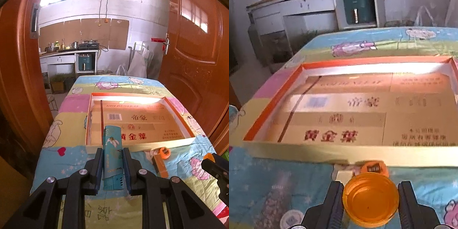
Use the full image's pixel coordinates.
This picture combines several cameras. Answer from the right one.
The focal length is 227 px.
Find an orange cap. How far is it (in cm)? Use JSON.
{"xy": [371, 200], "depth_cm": 11.5}
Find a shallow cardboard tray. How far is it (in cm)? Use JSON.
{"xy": [362, 151], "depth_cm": 24.7}
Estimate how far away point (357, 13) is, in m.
1.686
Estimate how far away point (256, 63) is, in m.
2.452
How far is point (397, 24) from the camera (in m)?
1.911
